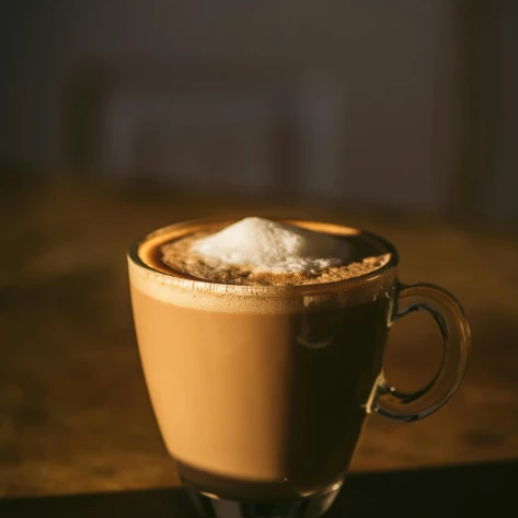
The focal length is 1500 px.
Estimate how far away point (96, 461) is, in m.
0.541
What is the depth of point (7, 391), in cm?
59.9
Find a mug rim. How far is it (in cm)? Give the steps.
Pixel: (256, 286)
Opposite edges: (129, 260), (396, 266)
Span in the image = sqrt((396 - 129)**2 + (266 - 260)**2) = 267 px
Actual span ~ 8.4 cm
Depth = focal length * actual span / span in the image = 1500 * 8.4 / 267 = 47.2 cm
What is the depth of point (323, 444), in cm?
49.3
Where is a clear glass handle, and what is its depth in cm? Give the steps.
Pixel: (448, 361)
Opposite edges: (405, 422), (446, 291)
Span in the image = sqrt((446 - 405)**2 + (422 - 291)**2) = 137 px
Actual span ~ 4.6 cm
Depth = focal length * actual span / span in the image = 1500 * 4.6 / 137 = 50.4 cm
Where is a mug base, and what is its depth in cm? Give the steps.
Pixel: (261, 508)
Opposite edges: (193, 506), (327, 508)
Span in the image = sqrt((327 - 193)**2 + (508 - 506)**2) = 134 px
Actual span ~ 4.5 cm
Depth = focal length * actual span / span in the image = 1500 * 4.5 / 134 = 50.4 cm
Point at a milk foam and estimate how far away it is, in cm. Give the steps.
Pixel: (272, 248)
Opposite edges: (192, 243), (349, 252)
Span in the image = sqrt((349 - 192)**2 + (252 - 243)**2) = 157 px
Actual span ~ 5.2 cm
Depth = focal length * actual span / span in the image = 1500 * 5.2 / 157 = 49.7 cm
